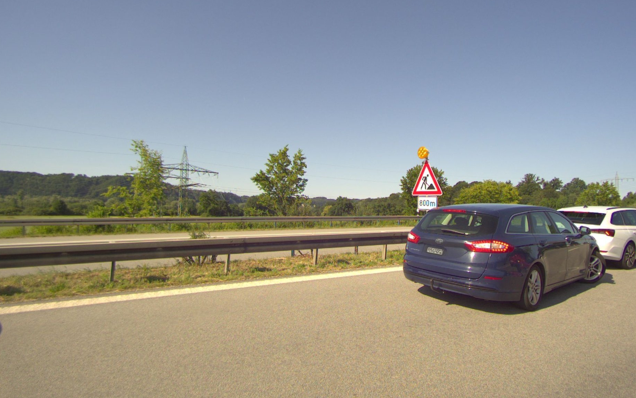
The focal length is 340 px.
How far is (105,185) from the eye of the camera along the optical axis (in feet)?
68.1

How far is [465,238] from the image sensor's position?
4.60m

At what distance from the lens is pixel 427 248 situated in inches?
208

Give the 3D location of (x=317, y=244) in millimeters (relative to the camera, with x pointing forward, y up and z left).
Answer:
(7356, -940, 7)

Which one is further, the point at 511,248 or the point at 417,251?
the point at 417,251

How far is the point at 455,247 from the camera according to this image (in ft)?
15.5

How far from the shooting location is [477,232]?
15.1 feet

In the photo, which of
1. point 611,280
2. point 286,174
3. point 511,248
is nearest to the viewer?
point 511,248

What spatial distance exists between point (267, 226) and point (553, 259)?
55.4 feet

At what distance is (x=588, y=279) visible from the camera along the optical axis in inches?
257

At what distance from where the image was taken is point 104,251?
552cm

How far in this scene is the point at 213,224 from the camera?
2187 cm

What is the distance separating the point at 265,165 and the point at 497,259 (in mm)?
25735

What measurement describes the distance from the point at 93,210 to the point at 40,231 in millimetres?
3789

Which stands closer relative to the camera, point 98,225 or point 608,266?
point 608,266

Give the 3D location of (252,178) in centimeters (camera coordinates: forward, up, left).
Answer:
(2793, 162, 537)

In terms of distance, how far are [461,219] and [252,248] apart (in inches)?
153

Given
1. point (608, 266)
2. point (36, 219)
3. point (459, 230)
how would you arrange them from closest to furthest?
1. point (459, 230)
2. point (608, 266)
3. point (36, 219)

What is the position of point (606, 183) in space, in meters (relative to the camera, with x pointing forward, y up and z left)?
(59.06, 2.66, -50.88)

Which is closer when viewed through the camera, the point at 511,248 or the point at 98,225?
the point at 511,248

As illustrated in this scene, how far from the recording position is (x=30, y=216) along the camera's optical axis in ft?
50.8

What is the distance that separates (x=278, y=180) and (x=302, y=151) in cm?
310

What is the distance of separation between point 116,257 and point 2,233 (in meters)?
13.8
